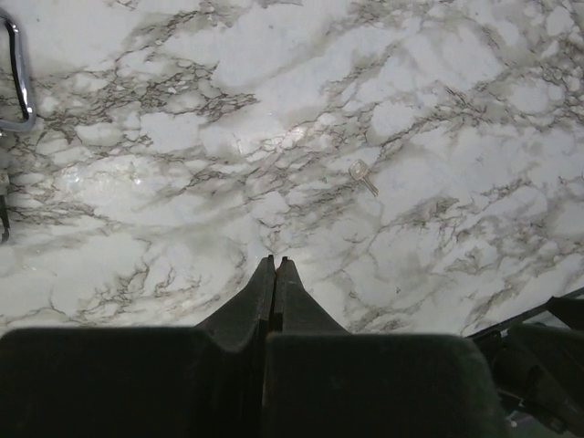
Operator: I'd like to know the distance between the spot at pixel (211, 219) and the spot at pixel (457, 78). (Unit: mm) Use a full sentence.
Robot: As the crow flies, the spot at pixel (211, 219) to the spot at pixel (457, 78) is 379 mm.
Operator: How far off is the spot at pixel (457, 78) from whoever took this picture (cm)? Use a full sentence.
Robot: The distance from the camera to the spot at pixel (457, 78) is 48.2 cm.
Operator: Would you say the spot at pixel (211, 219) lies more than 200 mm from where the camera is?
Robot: yes
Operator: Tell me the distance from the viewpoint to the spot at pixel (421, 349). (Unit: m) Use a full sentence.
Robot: The estimated depth of the spot at pixel (421, 349) from the camera is 0.033 m.
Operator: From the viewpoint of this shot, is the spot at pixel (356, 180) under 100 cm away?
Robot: yes
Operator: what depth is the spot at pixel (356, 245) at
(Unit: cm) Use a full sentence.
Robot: The spot at pixel (356, 245) lies at roughly 45.7 cm from the camera.
